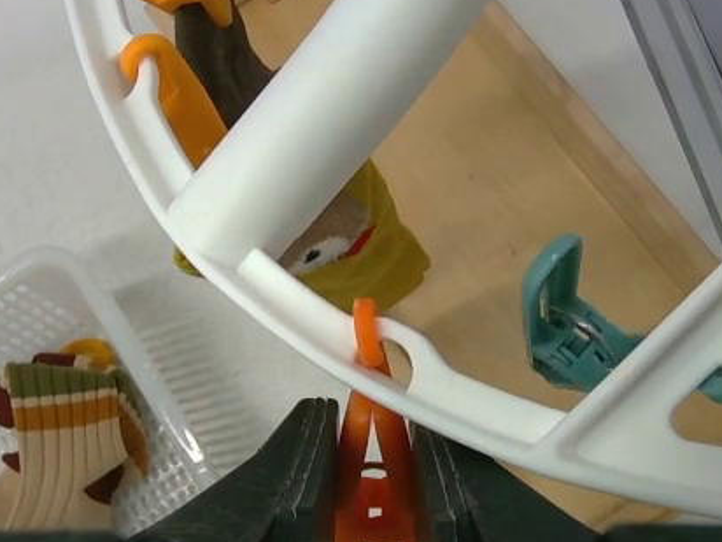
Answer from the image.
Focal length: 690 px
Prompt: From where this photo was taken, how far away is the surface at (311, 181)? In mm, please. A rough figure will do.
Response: About 126 mm

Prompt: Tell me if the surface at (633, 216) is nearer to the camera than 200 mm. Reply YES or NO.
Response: NO

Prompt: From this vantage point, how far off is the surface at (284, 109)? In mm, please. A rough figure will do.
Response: About 122 mm

